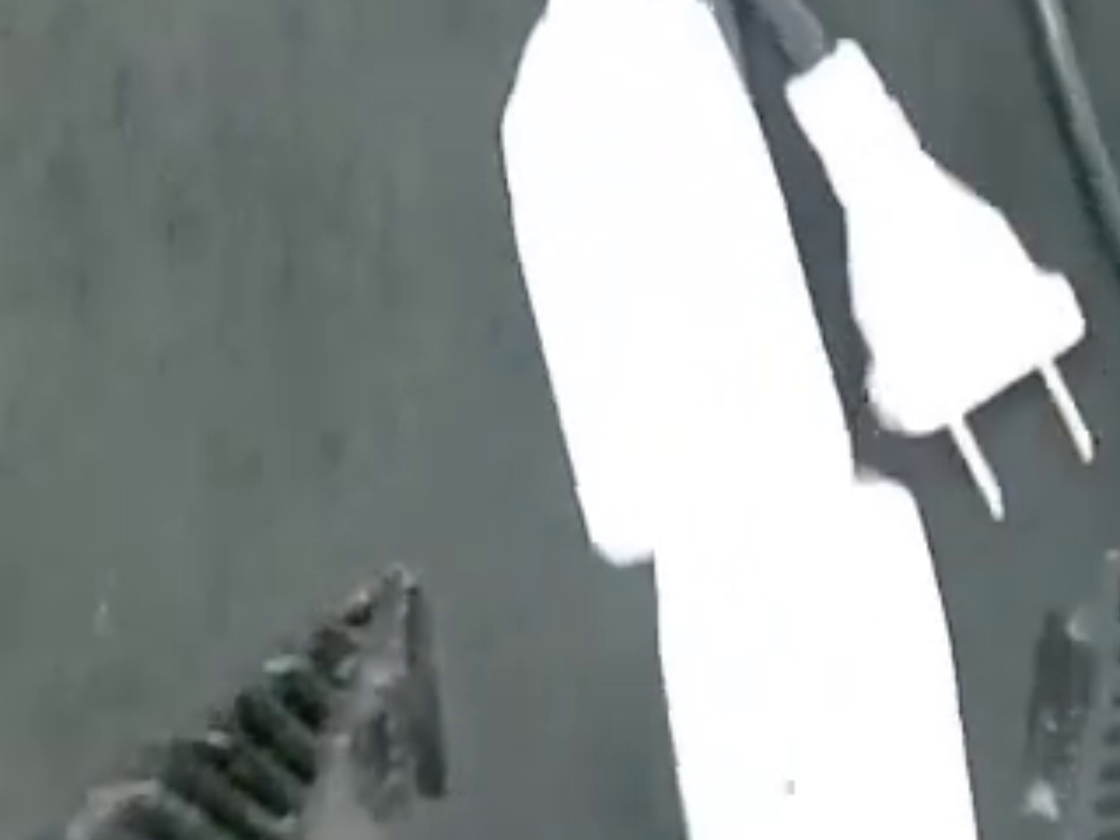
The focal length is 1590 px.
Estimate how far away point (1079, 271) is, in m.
0.20
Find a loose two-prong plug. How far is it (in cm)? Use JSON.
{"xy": [950, 292], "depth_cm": 18.4}
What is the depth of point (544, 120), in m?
0.18
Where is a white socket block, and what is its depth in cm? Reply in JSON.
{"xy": [827, 764], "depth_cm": 19.2}
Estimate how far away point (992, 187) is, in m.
0.19
